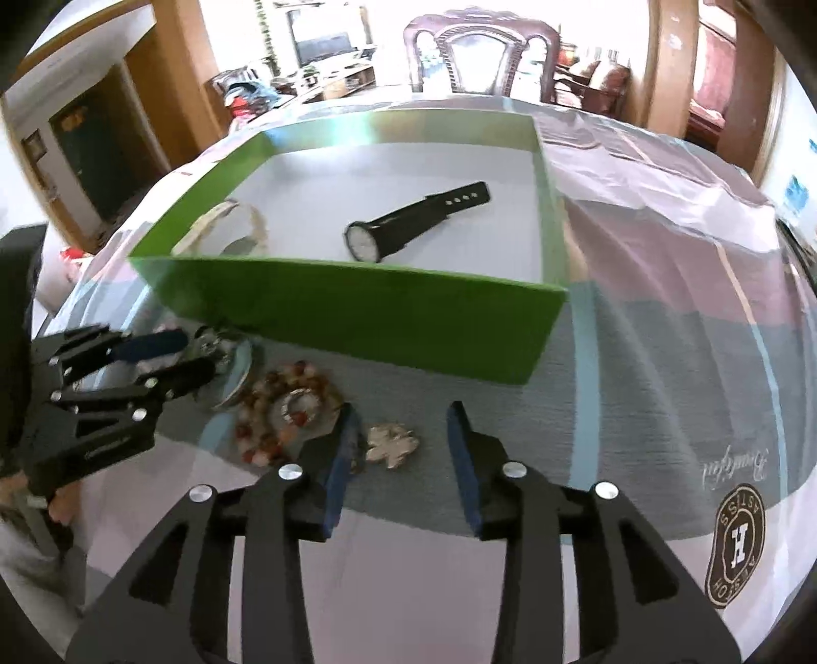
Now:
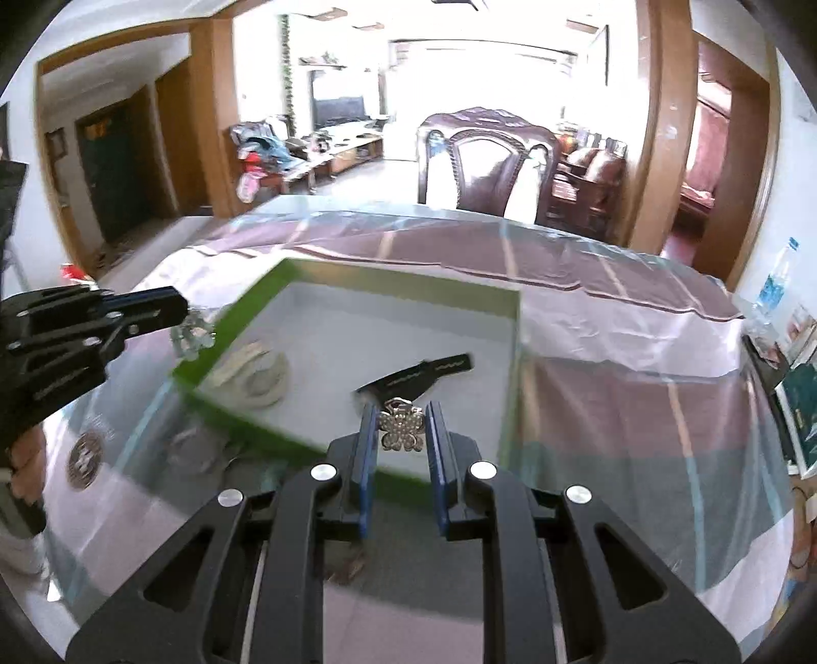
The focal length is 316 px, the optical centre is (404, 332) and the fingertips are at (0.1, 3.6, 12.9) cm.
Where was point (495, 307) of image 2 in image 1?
[509, 139]
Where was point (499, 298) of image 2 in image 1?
[512, 125]
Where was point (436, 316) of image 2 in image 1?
[439, 156]
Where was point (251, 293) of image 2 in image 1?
[223, 167]
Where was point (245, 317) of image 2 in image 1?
[217, 194]
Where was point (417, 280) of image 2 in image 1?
[412, 116]
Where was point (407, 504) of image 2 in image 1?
[423, 367]
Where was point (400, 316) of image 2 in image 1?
[396, 163]
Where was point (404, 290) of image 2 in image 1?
[397, 133]
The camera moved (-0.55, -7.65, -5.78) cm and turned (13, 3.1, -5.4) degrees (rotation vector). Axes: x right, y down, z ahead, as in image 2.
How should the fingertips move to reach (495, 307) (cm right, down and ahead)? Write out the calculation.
In image 1: (509, 139)
Lens distortion: too large to triangulate
Estimated depth ~ 31.3 cm
Right of the camera ~ 9.3 cm
Down from the camera ~ -2.6 cm
From the fingertips = (right, down, depth) - fingertips = (9.3, -2.6, 31.3) - (0.1, 3.6, 12.9) = (9.2, -6.2, 18.4) cm
Between the fingers? no
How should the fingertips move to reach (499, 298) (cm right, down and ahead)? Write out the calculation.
In image 1: (512, 125)
Lens distortion: too large to triangulate
Estimated depth ~ 30.4 cm
Right of the camera ~ 9.5 cm
Down from the camera ~ -3.5 cm
From the fingertips = (right, down, depth) - fingertips = (9.5, -3.5, 30.4) - (0.1, 3.6, 12.9) = (9.4, -7.1, 17.5) cm
Between the fingers? no
